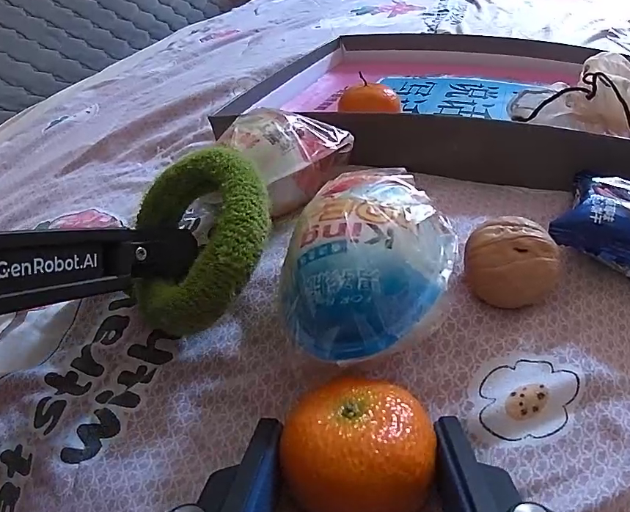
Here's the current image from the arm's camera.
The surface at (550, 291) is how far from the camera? 140 mm
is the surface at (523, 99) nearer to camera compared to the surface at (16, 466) no
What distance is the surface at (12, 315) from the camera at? 206 mm
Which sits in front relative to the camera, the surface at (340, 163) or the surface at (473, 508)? the surface at (473, 508)
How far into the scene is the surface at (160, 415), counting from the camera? 144 mm
